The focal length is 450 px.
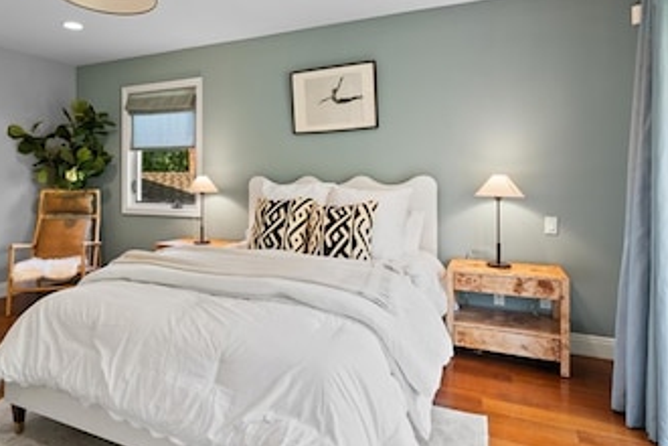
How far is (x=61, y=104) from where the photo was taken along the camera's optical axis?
4.38 m

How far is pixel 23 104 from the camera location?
3966 millimetres

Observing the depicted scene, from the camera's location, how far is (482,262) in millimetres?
3192

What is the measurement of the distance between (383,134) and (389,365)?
2.14m

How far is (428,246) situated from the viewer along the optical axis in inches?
132

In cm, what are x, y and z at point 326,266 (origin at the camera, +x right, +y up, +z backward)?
(-7, -20, -227)

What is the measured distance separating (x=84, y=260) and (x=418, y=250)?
9.48 ft

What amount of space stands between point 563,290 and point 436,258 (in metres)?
0.81

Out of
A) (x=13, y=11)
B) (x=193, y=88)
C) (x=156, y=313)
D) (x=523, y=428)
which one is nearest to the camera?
(x=156, y=313)

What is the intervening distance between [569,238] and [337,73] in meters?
2.00

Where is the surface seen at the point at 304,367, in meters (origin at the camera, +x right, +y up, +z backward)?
(-0.11, -0.44, -1.47)

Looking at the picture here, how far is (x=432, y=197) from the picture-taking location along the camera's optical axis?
3342mm

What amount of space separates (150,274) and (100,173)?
303cm

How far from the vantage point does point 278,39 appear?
3691 millimetres

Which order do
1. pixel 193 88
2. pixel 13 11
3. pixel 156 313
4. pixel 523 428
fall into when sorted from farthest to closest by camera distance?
pixel 193 88, pixel 13 11, pixel 523 428, pixel 156 313

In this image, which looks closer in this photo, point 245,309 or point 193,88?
point 245,309

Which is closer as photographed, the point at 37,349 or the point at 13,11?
the point at 37,349

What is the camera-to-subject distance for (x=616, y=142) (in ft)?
9.84

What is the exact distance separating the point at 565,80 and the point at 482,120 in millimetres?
547

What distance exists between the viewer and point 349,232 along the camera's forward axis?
2834 mm

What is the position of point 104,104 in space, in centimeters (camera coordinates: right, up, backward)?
(-253, 130, -441)

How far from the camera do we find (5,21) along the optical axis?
3.06m
